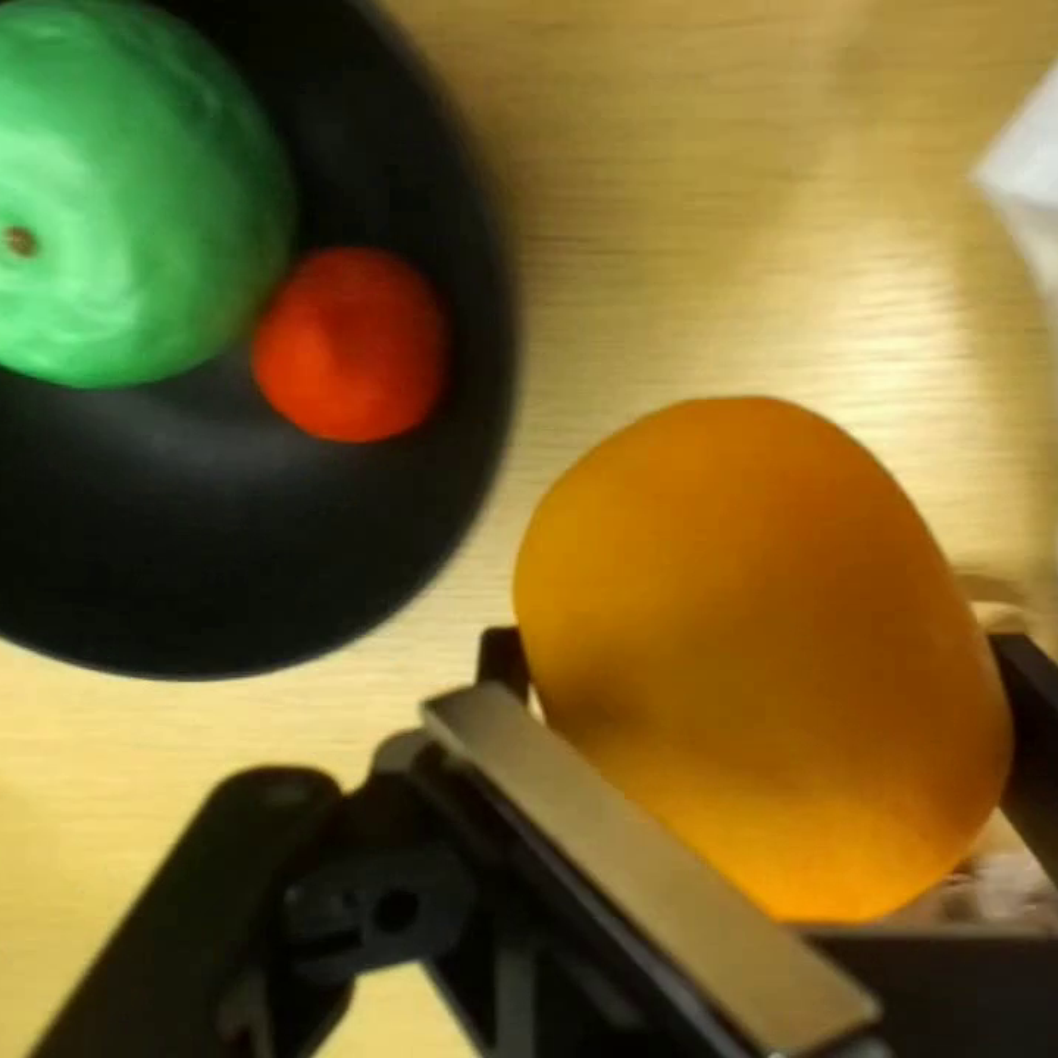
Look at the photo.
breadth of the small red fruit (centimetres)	4
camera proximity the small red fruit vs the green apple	green apple
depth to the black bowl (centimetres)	29
